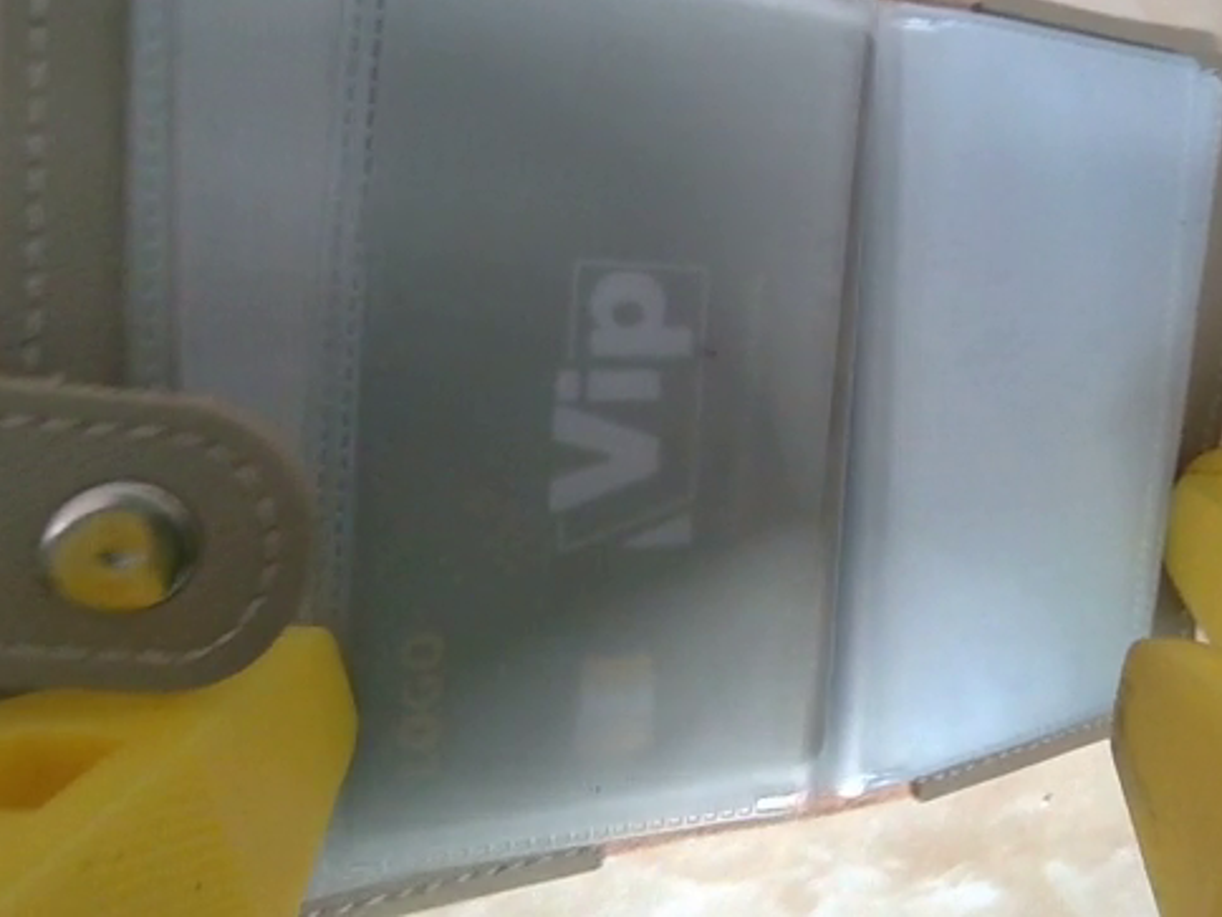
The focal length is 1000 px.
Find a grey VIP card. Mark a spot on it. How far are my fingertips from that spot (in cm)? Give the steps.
Where the fingertips would meet: pixel (728, 682), depth ≈ 9.4 cm
Grey VIP card: pixel (604, 122), depth ≈ 9.9 cm
Forward = object depth - fingertip depth = 9.9 - 9.4 = 0.5 cm
Right of the fingertips ≈ -1.2 cm
Down from the fingertips ≈ -5.4 cm
Distance = √(forward² + right² + down²) = √(0.5² + (-1.2)² + (-5.4)²) = 5.6 cm
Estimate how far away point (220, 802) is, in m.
0.074
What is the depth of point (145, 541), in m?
0.068
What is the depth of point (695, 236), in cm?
10.4
